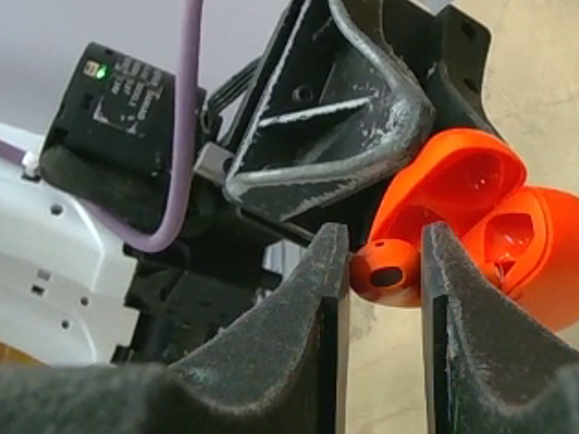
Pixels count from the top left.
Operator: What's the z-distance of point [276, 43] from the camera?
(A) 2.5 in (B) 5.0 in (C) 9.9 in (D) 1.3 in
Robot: C
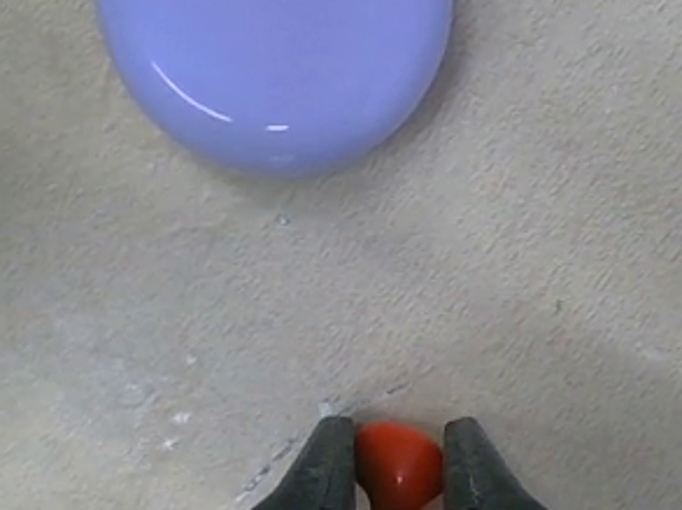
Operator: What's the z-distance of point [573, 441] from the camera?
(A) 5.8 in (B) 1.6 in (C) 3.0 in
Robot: A
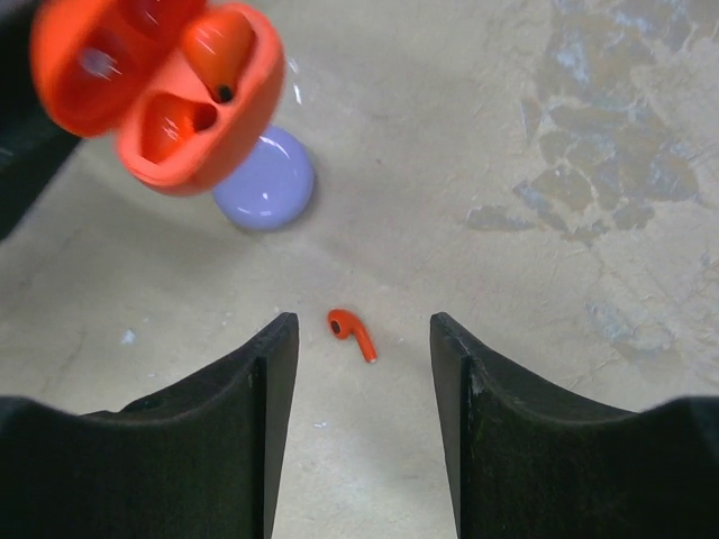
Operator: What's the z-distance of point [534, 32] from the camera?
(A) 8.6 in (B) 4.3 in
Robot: A
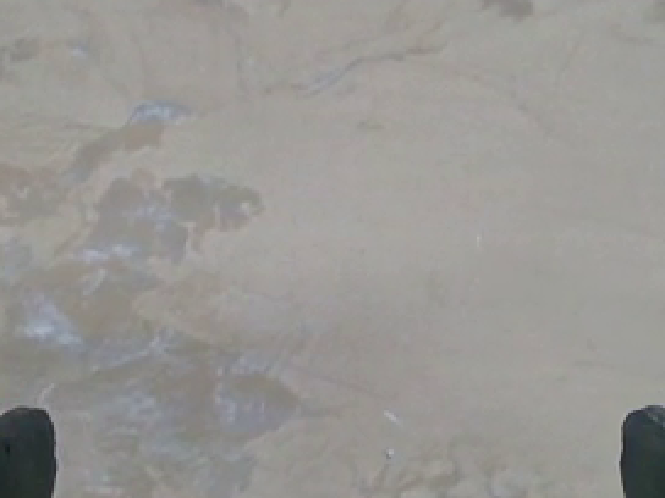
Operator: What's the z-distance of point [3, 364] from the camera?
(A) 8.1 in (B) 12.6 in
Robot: B
